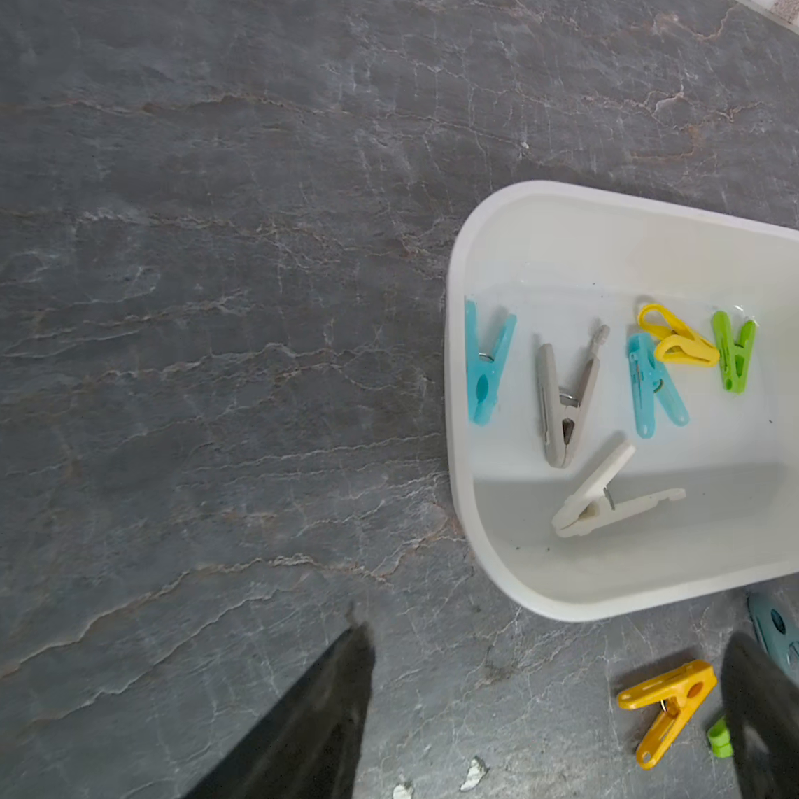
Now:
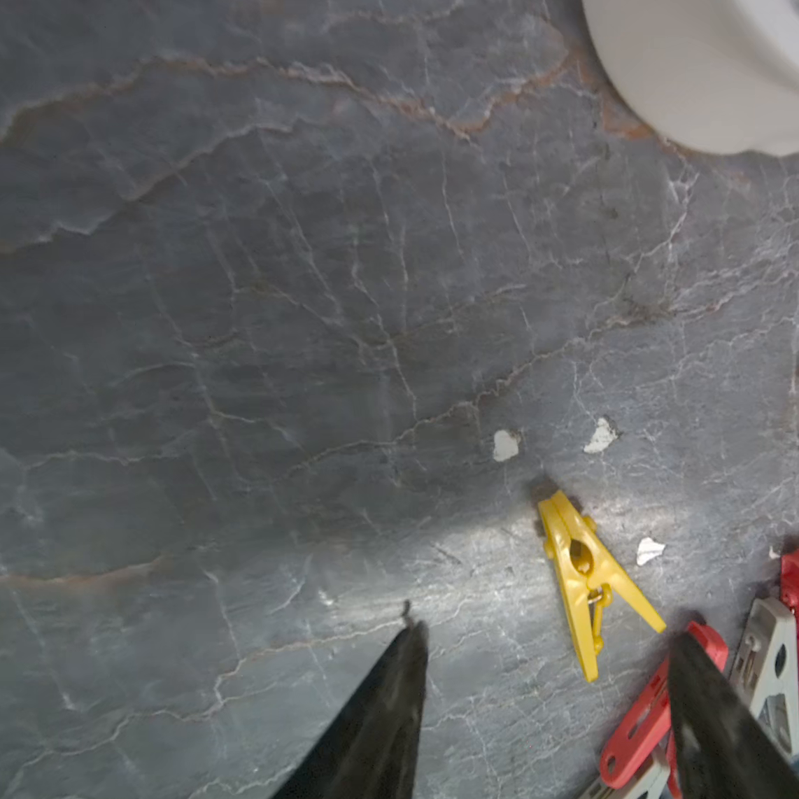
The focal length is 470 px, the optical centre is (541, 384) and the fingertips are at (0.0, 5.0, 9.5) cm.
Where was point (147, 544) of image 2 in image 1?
out of view
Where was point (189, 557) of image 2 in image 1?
out of view
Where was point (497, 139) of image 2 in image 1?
[402, 577]
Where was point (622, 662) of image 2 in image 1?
out of view
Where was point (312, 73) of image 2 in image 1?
[288, 560]
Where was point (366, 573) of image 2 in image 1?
out of view
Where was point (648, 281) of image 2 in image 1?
[503, 650]
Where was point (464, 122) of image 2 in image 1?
[382, 570]
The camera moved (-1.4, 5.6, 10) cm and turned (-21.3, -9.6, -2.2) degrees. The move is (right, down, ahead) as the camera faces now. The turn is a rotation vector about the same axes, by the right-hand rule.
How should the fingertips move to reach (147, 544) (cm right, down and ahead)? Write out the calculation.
Same point in image 1: out of view, so can't triangulate
Depth by eye ≈ 11.6 cm
Right of the camera ≈ -9.8 cm
Down from the camera ≈ 3.7 cm
Offset = (right, down, depth) − fingertips = (-9.8, 3.7, 11.6) − (0.0, 5.0, 9.5) = (-9.8, -1.3, 2.1) cm
If I closed now, would that point be between the fingertips? no
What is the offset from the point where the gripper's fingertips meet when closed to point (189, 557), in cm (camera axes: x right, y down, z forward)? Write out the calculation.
Same point in image 1: out of view, so can't triangulate
Depth by eye ≈ 11.9 cm
Right of the camera ≈ -9.0 cm
Down from the camera ≈ 4.1 cm
Offset = (right, down, depth) − fingertips = (-9.0, 4.1, 11.9) − (0.0, 5.0, 9.5) = (-9.0, -0.9, 2.4) cm
If I closed now, would that point be between the fingertips? no
